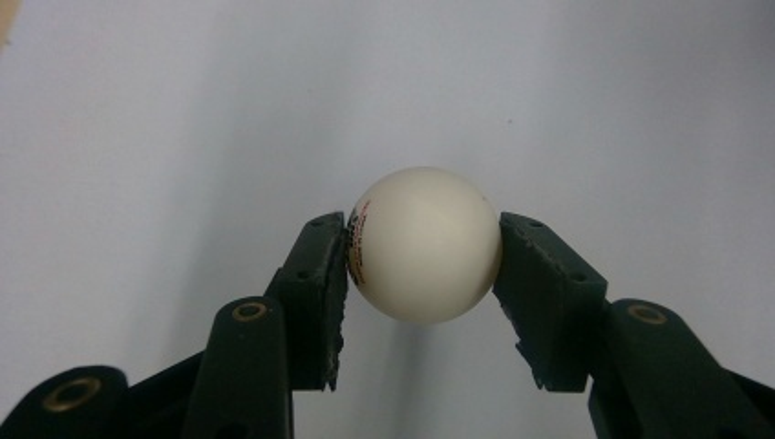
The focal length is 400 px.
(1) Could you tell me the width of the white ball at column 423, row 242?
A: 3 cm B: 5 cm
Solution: A: 3 cm
